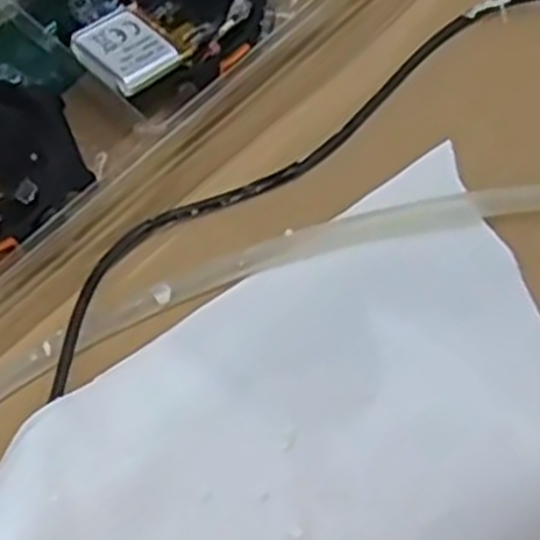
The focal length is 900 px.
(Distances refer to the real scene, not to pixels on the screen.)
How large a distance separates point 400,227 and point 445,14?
2.66 inches

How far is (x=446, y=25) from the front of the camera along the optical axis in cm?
26.2

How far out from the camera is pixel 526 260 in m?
0.233

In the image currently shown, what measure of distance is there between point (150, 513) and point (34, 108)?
10.5 cm

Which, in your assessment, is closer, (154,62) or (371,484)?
(371,484)

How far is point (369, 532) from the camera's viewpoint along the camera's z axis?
0.648ft

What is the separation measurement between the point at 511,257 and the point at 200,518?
0.100 metres

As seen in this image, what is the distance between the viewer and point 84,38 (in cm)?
22.0

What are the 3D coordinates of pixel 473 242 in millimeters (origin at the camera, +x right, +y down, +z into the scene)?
(49, -6, 232)

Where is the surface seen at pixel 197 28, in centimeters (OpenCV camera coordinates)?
(-2.0, -6.2, 24.5)

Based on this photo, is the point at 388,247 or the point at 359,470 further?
the point at 388,247

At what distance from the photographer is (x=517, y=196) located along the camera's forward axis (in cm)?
23.8

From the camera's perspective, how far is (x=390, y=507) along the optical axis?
0.200 metres

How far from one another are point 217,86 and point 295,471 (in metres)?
0.098

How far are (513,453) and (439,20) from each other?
0.120 m

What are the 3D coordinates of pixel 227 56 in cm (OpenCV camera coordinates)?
(-1.1, -5.2, 23.5)

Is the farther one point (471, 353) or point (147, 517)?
point (471, 353)

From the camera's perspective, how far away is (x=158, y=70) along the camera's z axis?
0.223m

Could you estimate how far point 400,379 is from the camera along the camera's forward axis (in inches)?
8.43

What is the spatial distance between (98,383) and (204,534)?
0.042 meters

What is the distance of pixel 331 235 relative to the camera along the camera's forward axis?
0.740 ft
